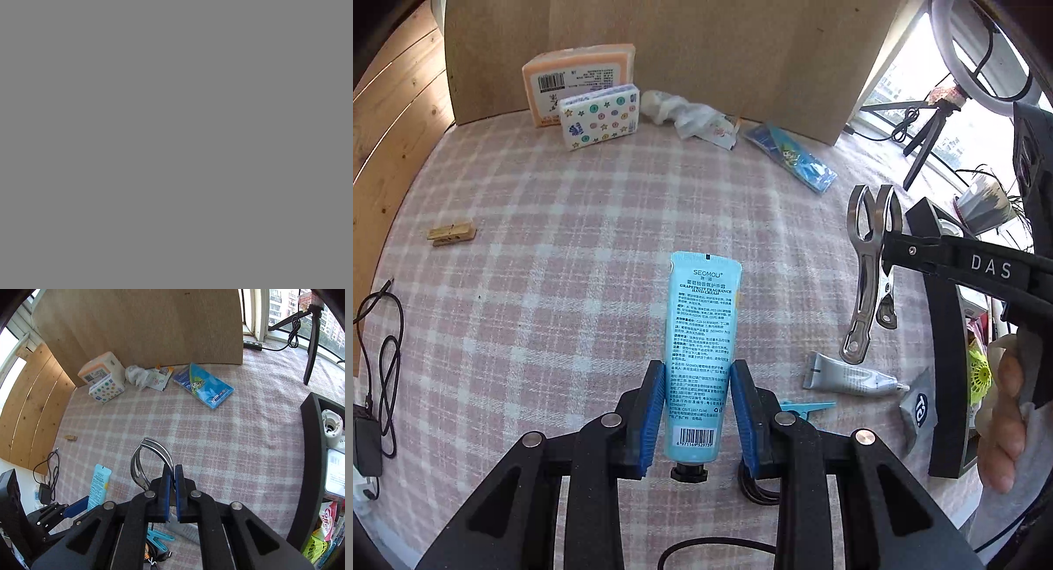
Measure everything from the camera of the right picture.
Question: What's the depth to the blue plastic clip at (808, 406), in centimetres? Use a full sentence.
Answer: Measured from the camera, the blue plastic clip at (808, 406) is 16 centimetres away.

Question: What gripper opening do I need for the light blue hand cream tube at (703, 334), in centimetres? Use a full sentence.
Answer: A gripper closing on the light blue hand cream tube at (703, 334) needs an opening of about 3 centimetres.

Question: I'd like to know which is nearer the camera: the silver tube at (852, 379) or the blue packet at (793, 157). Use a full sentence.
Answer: In the depth comparison of the silver tube at (852, 379) and the blue packet at (793, 157), the closer one is the silver tube.

